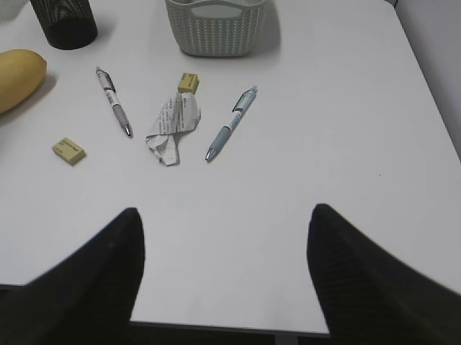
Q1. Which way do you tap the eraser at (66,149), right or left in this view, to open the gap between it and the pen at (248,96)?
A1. Left.

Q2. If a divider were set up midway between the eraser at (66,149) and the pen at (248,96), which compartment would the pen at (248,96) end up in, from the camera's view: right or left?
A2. Right.

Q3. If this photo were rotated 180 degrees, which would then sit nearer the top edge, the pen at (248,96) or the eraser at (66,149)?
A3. The eraser.

